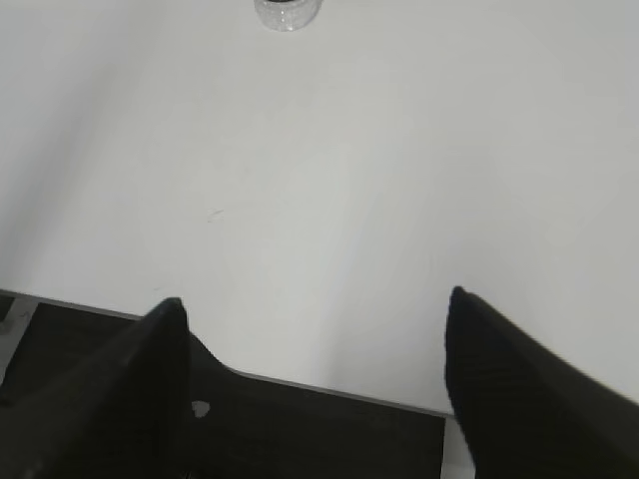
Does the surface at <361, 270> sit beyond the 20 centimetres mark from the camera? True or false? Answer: True
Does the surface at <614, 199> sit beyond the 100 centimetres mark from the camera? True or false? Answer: False
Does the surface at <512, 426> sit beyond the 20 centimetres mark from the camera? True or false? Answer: False
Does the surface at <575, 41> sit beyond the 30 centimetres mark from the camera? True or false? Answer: True
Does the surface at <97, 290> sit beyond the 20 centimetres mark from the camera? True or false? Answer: True
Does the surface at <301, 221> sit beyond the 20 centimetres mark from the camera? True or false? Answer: True
